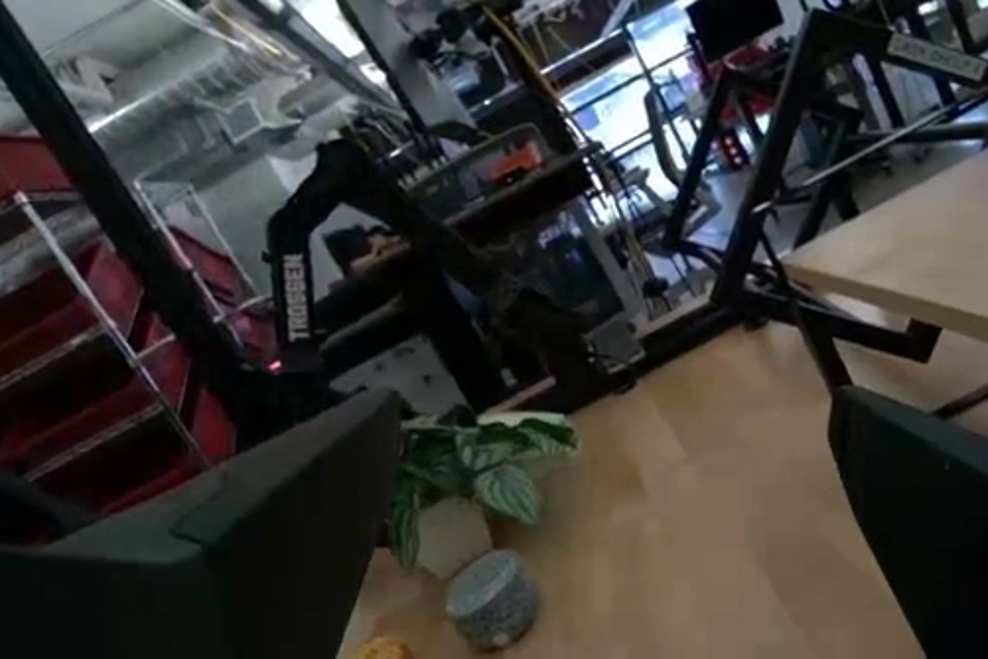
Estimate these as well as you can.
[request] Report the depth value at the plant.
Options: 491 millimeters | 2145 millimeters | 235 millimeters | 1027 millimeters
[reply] 491 millimeters
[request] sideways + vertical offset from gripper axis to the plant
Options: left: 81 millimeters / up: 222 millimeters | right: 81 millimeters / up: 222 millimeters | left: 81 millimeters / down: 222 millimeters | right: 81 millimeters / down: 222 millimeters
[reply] left: 81 millimeters / down: 222 millimeters
